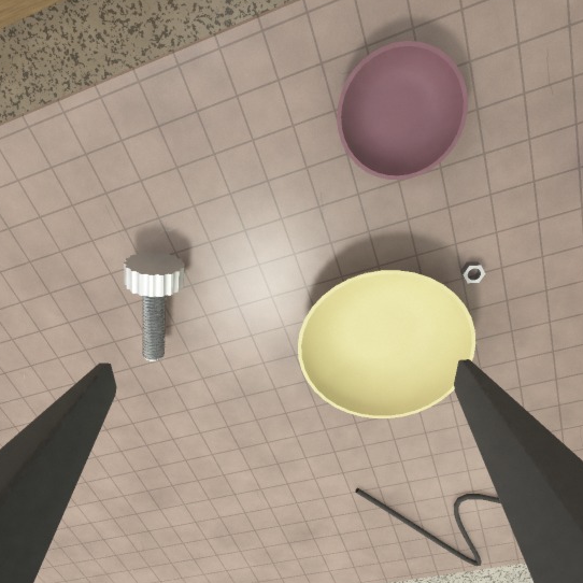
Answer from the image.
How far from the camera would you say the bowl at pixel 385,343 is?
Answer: Roughly 40.7 centimetres
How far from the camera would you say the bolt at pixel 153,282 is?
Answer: Roughly 34.5 centimetres
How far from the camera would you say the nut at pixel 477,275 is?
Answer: Roughly 37.2 centimetres
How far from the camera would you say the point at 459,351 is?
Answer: Roughly 37.9 centimetres
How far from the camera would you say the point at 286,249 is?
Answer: Roughly 37.6 centimetres
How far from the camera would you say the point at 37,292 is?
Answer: Roughly 41.0 centimetres
